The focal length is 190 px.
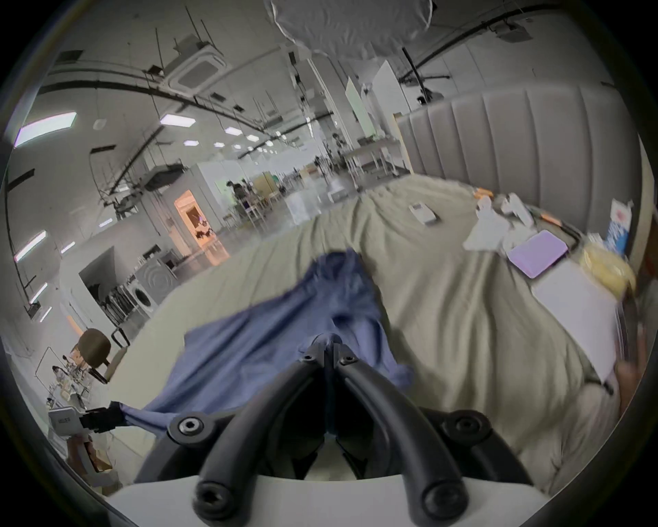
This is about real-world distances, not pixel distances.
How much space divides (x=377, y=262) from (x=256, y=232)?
4.007m

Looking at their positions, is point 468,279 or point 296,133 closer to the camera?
point 468,279

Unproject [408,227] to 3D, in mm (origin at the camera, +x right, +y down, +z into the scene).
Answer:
(229, -103, 525)

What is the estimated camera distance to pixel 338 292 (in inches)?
16.14

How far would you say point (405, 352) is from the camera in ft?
0.810

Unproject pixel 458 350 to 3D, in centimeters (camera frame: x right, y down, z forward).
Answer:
(17.4, 11.6, 20.7)

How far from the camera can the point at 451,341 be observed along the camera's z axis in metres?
0.225

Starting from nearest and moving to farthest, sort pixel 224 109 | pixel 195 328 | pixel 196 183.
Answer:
pixel 195 328, pixel 224 109, pixel 196 183

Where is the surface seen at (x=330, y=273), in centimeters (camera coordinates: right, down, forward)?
(0.2, 2.3, 45.7)

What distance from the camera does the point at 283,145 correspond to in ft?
20.925

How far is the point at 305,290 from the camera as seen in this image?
456 mm

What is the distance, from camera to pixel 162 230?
18.326 ft

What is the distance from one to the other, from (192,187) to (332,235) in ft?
24.869

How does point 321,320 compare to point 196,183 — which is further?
point 196,183

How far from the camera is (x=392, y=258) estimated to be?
444 mm

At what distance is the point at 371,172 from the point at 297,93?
16.312ft

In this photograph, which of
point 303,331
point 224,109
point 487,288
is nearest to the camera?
point 487,288

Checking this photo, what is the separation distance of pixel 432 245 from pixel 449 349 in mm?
271

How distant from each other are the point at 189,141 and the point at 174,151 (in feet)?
2.276

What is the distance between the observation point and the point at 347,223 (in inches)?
29.34

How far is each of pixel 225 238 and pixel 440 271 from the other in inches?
231.71

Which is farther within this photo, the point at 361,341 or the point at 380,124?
the point at 380,124

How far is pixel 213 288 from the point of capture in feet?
2.599
